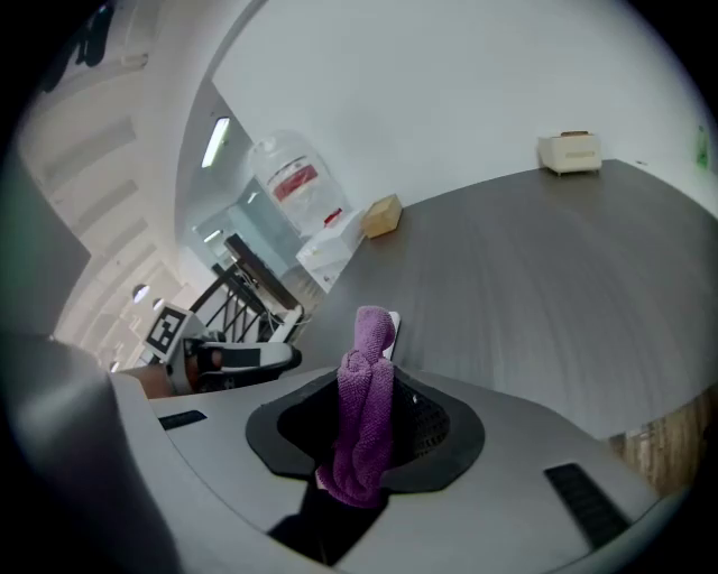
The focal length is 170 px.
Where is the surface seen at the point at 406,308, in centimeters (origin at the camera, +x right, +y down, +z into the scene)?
(7.2, 4.2, 28.7)

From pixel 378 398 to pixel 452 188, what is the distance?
0.79 meters

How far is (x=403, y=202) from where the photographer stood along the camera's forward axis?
0.72m

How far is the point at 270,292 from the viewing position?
6.197 ft

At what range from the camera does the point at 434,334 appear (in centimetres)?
22.3

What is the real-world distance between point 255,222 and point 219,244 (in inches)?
40.02

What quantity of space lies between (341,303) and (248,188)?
4.18 metres

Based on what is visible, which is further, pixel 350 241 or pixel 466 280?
pixel 350 241

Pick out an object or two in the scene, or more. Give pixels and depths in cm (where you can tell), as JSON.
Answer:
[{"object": "remote", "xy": [395, 320]}, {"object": "purple cloth", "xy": [367, 410], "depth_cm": 8.3}]

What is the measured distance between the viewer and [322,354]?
306 millimetres

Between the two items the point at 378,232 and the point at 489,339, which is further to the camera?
the point at 378,232

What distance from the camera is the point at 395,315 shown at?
10.94 inches

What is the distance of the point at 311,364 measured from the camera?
30.0 centimetres

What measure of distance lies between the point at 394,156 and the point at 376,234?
1.150ft

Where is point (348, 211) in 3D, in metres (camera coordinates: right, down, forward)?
(-0.080, -0.348, 0.762)

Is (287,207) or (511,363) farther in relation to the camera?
(287,207)

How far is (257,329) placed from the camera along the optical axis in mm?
2252

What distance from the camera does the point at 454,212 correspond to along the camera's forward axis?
0.46 meters
